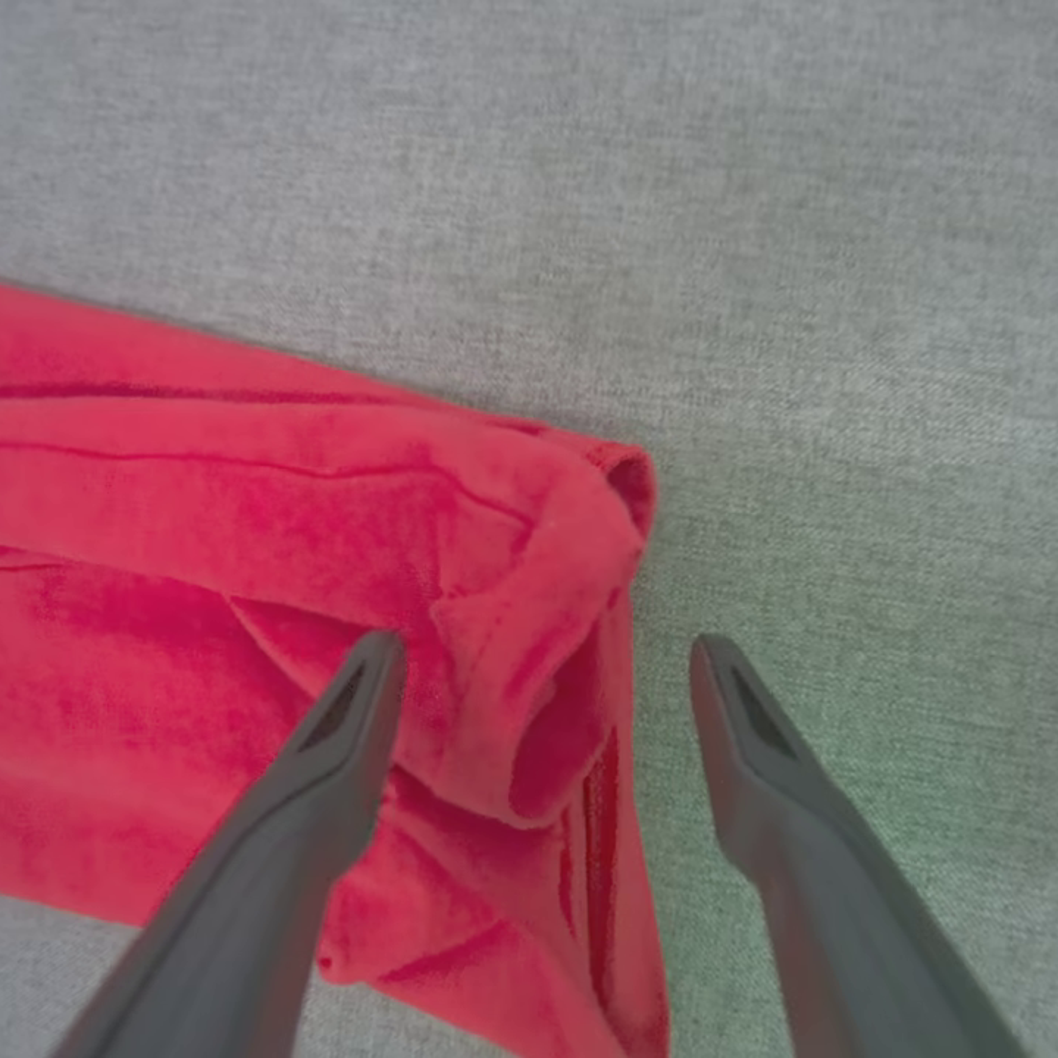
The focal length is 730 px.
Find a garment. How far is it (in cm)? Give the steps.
Location: (36, 588)
Opposite edges: (65, 908), (215, 338)
Size in the image = sqrt((215 - 65)**2 + (908 - 338)**2) = 589 px
Real size ~ 11.4 cm
Distance = focal length * real size / size in the image = 730 * 11.4 / 589 = 14.1 cm
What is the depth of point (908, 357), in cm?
12.9
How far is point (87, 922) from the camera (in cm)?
15.3
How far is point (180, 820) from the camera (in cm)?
12.7
